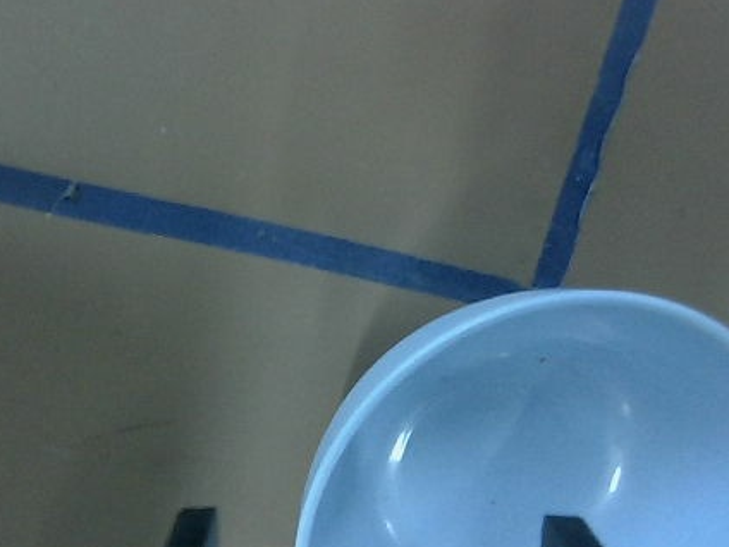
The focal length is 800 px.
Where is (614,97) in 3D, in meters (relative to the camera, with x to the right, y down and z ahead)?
(0.071, -0.050, 0.236)

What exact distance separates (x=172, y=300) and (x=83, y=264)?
0.026 metres

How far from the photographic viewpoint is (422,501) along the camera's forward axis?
243 millimetres

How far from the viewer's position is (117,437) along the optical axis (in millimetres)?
226

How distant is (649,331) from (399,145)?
0.082 meters

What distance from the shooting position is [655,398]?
0.231 meters

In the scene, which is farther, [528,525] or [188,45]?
[528,525]

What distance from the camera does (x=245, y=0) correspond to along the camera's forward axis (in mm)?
207

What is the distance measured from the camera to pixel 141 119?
208 mm

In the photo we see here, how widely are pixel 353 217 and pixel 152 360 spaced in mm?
70

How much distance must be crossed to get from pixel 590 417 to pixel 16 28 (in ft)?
0.634

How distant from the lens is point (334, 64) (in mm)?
216

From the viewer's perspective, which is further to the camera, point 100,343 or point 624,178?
point 624,178

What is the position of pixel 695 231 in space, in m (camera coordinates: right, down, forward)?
(0.099, -0.013, 0.251)

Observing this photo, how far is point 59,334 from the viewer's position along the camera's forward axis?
216 mm

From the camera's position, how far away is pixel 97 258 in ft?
0.701

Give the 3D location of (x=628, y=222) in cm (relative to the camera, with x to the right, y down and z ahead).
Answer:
(7.8, -1.5, 24.6)

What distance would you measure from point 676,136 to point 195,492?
0.177 m

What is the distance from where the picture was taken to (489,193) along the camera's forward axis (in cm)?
23.4

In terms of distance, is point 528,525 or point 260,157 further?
point 528,525
